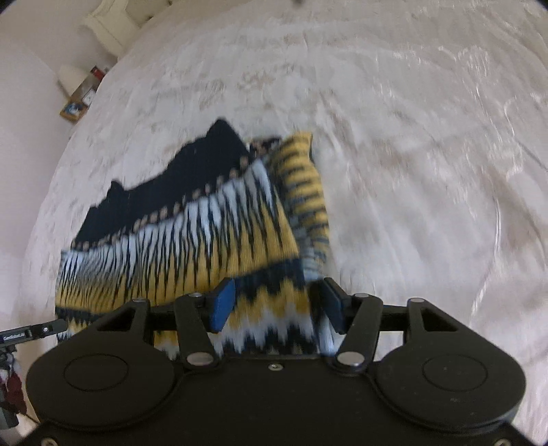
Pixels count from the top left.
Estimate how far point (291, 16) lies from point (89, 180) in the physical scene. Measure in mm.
Approx. 523 millimetres

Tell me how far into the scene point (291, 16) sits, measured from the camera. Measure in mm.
Approx. 361 millimetres

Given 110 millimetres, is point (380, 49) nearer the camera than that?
No

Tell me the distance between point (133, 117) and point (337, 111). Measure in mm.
Approx. 468 millimetres

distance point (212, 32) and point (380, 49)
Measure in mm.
Approx. 524 millimetres

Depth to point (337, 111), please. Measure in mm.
Approx. 212 millimetres

